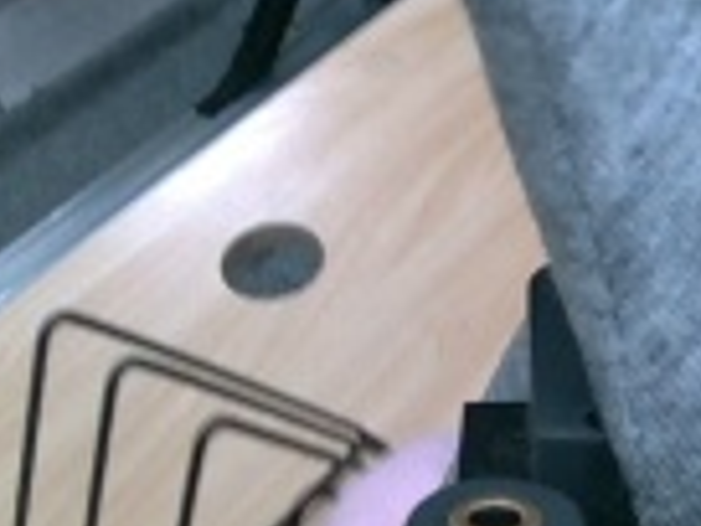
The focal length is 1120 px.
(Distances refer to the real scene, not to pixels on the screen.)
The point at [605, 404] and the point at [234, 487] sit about 40.1 centimetres from each other.
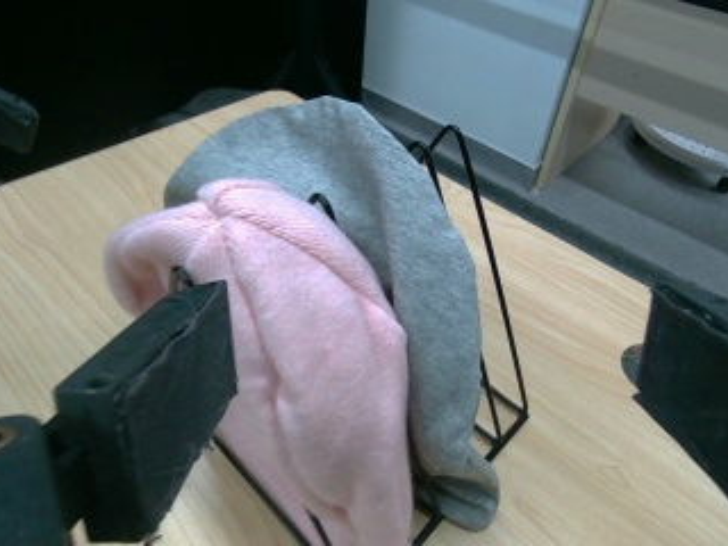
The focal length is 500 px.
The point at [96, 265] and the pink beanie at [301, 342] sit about 32.6 centimetres from each other.
